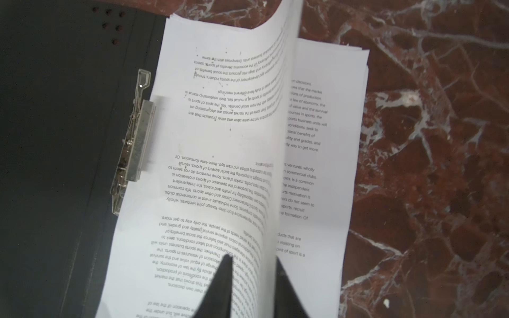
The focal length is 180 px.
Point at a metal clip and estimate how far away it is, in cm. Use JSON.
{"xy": [128, 172], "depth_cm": 15.5}
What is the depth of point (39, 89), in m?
0.18
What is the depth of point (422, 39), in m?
0.20
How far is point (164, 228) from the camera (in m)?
0.17
